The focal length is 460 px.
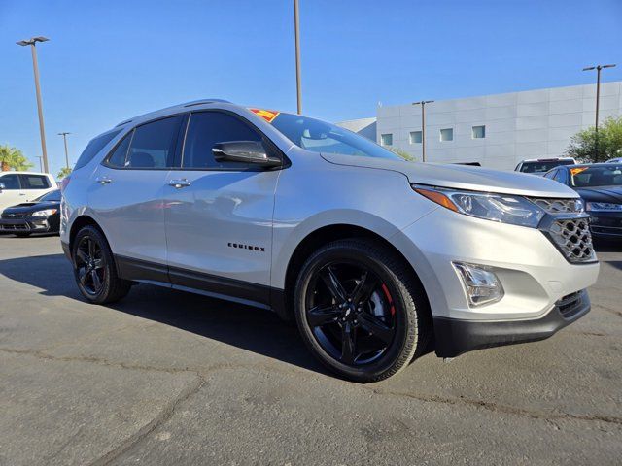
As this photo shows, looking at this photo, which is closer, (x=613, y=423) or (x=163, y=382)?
(x=613, y=423)

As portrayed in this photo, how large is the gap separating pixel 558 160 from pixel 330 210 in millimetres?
14516

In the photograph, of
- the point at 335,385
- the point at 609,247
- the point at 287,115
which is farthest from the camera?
the point at 609,247

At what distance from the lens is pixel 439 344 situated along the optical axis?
239 cm

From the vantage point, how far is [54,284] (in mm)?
5637

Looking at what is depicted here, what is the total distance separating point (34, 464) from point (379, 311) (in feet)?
5.89

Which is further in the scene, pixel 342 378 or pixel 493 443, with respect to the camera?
pixel 342 378

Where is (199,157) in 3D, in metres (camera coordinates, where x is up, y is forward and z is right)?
(0.59, 3.59, -0.87)

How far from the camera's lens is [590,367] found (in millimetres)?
2812

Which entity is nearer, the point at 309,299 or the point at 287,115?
the point at 309,299

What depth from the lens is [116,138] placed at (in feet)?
15.1

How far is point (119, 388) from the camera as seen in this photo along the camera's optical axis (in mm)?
2689

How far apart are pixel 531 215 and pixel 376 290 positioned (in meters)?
0.90

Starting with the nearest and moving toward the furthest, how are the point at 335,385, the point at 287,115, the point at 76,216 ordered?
the point at 335,385 → the point at 287,115 → the point at 76,216

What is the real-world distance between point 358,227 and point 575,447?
1456 mm

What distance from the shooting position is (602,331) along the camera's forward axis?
3.44 meters

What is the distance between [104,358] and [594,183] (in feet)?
26.3

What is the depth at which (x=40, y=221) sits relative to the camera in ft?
37.5

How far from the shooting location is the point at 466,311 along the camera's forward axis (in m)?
2.29

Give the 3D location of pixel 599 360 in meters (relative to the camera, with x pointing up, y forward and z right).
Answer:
(-0.81, 2.91, 1.83)

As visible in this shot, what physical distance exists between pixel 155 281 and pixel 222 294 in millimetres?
891

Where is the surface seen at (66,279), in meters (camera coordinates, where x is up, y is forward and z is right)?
(-0.60, 5.98, -3.19)

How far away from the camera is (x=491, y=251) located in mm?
2248
